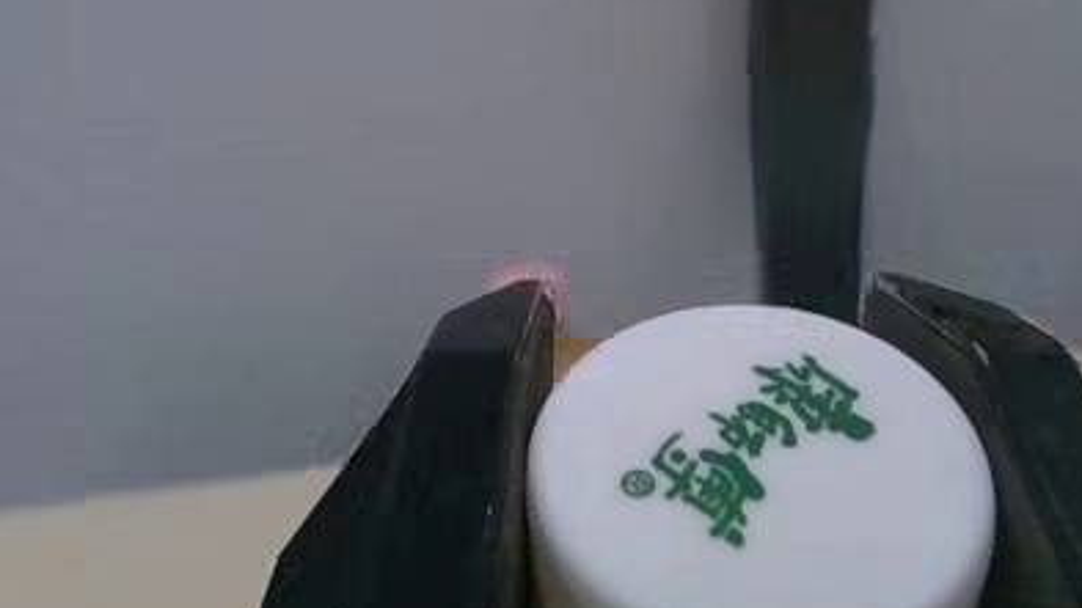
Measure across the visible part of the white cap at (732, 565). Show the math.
True size: about 2.8 cm
Opposite edges: (535, 565), (984, 565)
Size in the image = 984 - 535 = 449 px
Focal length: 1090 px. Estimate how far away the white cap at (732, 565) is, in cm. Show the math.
Depth = focal length * true size / size in the image = 1090 * 2.8 / 449 = 6.8 cm
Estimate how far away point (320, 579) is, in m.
0.061
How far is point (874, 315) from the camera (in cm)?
8.8
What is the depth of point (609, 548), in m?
0.066
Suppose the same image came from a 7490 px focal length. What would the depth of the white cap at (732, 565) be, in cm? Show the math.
Depth = focal length * true size / size in the image = 7490 * 2.8 / 449 = 46.7 cm
